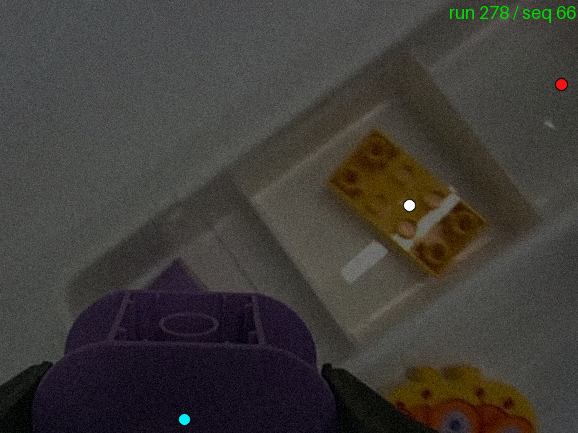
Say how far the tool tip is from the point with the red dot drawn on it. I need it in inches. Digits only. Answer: 8.9
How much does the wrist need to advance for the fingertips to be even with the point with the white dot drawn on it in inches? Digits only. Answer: 4.4
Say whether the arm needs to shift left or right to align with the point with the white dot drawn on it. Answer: right
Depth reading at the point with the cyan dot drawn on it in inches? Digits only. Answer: 4.8
